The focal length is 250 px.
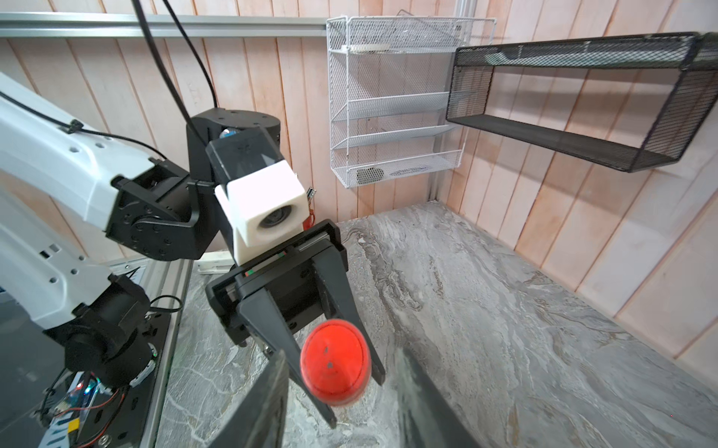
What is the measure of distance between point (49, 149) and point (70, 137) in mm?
16

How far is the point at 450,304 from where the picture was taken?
1.544 ft

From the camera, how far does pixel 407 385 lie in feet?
0.259

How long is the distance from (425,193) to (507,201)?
28.1cm

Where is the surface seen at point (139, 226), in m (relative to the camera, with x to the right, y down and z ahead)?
(-0.181, 0.005, 0.222)

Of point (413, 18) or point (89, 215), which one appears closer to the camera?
point (89, 215)

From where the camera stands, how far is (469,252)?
0.592 meters

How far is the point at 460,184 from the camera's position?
0.752 meters

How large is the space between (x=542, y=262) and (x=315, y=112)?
62.2 cm

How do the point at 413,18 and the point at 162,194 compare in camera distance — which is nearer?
the point at 162,194

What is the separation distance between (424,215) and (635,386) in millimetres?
482

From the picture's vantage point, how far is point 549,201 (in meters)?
0.529

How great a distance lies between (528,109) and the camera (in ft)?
1.765

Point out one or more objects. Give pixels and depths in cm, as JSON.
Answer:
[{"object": "lid", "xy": [336, 360], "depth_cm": 11.7}]

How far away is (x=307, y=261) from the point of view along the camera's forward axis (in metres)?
0.182

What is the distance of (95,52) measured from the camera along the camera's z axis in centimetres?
45.4

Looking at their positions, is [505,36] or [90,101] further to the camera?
[505,36]

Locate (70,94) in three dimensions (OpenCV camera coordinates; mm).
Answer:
(-511, -221, 466)
